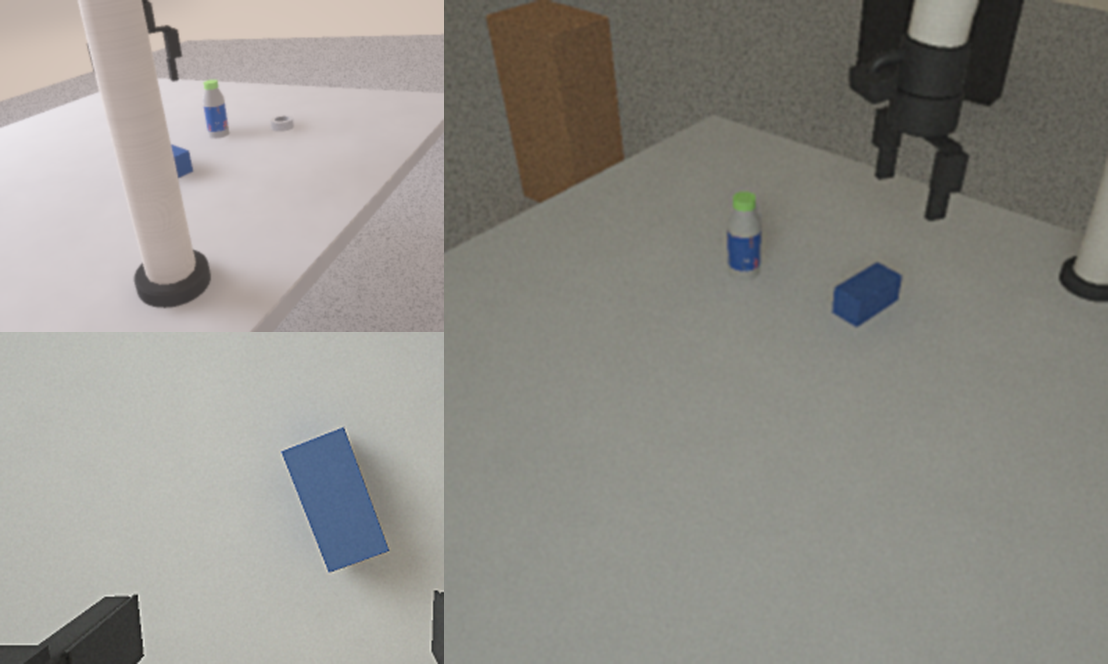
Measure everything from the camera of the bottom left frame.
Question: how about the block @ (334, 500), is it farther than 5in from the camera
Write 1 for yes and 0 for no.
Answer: 1

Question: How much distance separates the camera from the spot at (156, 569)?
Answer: Roughly 32.8cm.

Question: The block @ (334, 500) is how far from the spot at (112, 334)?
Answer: Looks like 20.1cm.

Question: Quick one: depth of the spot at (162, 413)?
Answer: Estimated at 31.2cm.

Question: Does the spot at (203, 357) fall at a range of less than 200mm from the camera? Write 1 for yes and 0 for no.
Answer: 0

